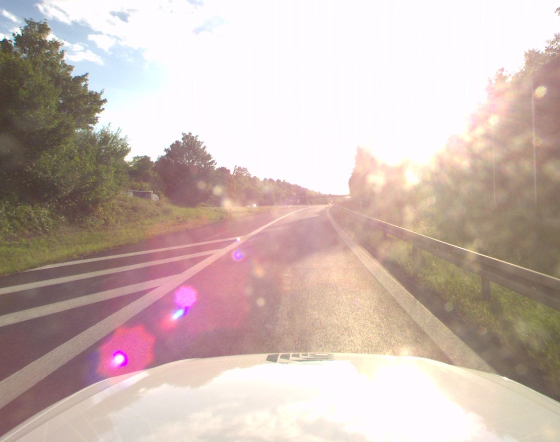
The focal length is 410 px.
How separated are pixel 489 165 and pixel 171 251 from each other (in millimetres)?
12595

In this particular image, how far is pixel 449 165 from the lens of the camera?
78.5 ft

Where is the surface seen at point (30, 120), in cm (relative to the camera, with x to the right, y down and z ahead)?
(-861, -346, 1447)

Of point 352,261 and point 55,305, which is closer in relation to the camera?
point 55,305

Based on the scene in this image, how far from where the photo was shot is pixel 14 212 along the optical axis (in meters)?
14.8

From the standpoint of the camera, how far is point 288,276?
8.03 meters

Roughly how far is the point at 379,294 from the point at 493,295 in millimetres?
1628

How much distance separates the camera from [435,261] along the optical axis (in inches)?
369

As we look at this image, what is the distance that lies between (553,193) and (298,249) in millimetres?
6947

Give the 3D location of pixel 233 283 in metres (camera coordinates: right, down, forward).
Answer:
(-0.80, 1.07, 7.35)

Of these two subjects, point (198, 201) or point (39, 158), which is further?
point (198, 201)

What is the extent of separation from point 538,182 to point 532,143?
1.22m

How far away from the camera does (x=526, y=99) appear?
12125mm

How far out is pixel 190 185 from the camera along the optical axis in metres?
41.0

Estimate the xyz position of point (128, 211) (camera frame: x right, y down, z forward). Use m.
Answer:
(-8.60, -0.60, 24.02)

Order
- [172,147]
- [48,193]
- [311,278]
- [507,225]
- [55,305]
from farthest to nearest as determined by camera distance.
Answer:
[172,147] > [48,193] > [507,225] > [311,278] > [55,305]

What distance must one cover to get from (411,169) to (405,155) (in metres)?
13.7

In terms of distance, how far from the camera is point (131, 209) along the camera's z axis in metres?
24.3

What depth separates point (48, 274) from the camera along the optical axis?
28.4 ft

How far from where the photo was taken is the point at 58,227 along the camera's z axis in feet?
54.3

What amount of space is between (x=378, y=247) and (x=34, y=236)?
11.7 meters

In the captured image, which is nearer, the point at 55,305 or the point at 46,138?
the point at 55,305

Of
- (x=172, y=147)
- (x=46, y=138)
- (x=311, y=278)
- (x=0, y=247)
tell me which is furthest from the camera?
(x=172, y=147)
